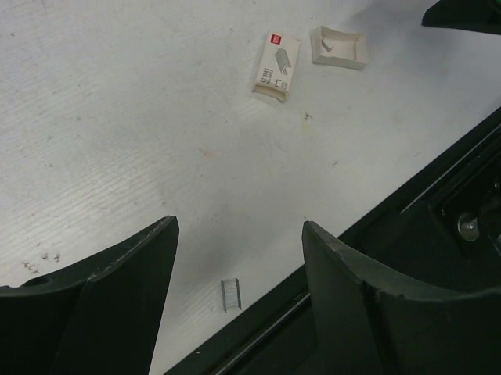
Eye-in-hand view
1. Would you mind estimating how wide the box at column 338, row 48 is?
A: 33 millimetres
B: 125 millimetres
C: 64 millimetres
A: 33 millimetres
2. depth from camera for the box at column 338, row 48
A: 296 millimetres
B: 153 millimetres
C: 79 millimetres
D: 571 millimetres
A: 296 millimetres
